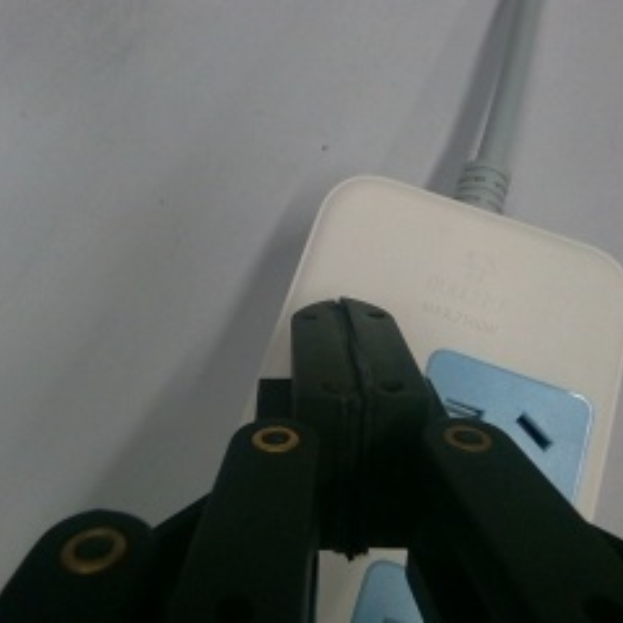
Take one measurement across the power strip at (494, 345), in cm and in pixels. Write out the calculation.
Physical size ≈ 7.0 cm
Edge pixels: (297, 270), (617, 392)
Size in pixels = √((617 − 297)² + (392 − 270)²) = 342 px
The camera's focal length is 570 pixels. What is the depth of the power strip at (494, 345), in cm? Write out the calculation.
Distance = focal length × physical size / size in pixels = 570 × 7.0 / 342 = 11.7 cm
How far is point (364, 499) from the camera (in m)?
0.075
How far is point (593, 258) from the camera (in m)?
0.120
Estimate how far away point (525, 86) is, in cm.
16.3
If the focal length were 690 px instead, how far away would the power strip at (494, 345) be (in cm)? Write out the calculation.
Distance = focal length × physical size / size in pixels = 690 × 7.0 / 342 = 14.1 cm
